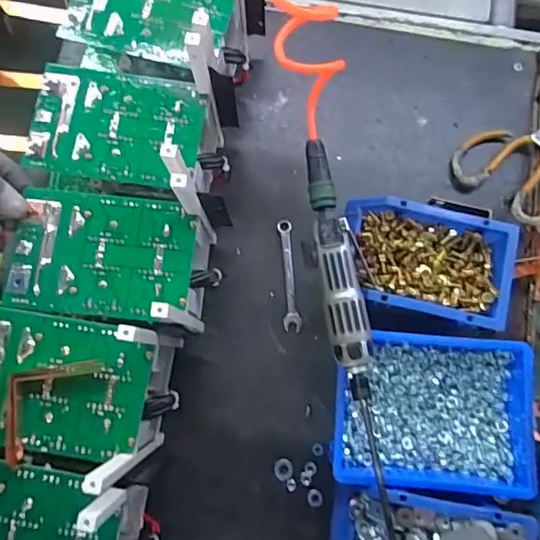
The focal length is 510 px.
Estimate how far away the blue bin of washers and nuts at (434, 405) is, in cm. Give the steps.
Edges: (335, 415), (534, 415)
Actual size across the line of sight ~ 20.8 cm
Size in the image = 534 - 335 = 199 px
Distance = focal length * actual size / size in the image = 510 * 20.8 / 199 = 53.3 cm
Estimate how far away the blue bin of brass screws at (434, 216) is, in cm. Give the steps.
Edges: (344, 216), (517, 256)
Actual size across the line of sight ~ 19.7 cm
Size in the image = sqrt((517 - 344)**2 + (256 - 216)**2) = 178 px
Distance = focal length * actual size / size in the image = 510 * 19.7 / 178 = 56.4 cm
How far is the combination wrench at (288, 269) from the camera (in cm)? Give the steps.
Edges: (285, 219), (292, 331)
Actual size across the line of sight ~ 13.1 cm
Size in the image = sqrt((292 - 285)**2 + (331 - 219)**2) = 112 px
Distance = focal length * actual size / size in the image = 510 * 13.1 / 112 = 59.7 cm
